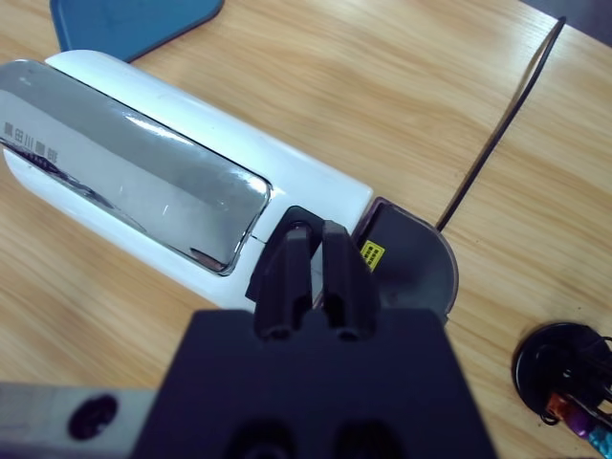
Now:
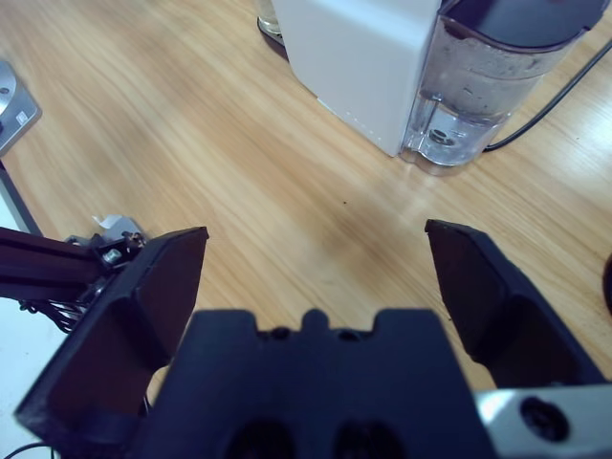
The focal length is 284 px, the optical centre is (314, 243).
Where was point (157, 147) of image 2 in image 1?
[95, 324]
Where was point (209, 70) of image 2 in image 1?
hidden
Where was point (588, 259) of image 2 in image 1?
[497, 355]
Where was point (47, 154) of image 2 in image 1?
out of view
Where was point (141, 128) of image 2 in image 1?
[72, 306]
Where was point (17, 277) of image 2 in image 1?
out of view
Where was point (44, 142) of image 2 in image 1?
out of view
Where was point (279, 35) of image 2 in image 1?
hidden
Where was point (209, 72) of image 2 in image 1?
hidden
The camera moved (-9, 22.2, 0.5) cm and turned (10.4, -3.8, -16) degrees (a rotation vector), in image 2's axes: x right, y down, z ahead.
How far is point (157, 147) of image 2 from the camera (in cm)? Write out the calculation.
Same point in image 1: (95, 324)
Lens distortion: small
Without the rotation = (95, 324) rotated by (-10.4, 3.8, 16) degrees = (93, 314)
Disparity in y = 314 - 147 = 167 px
Pixels from centre = 314 - 243 = 71 px
Depth = (focal length * move down - pixels from centre * move ahead) / disparity = (284 * 22.2 - 71 * 0.5) / 167 = (6304.8 - 35.5) / 167 = 6269.3 / 167 = 37.5 cm
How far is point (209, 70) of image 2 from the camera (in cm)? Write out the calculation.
Same point in image 1: hidden, so can't triangulate
Depth: about 39.2 cm
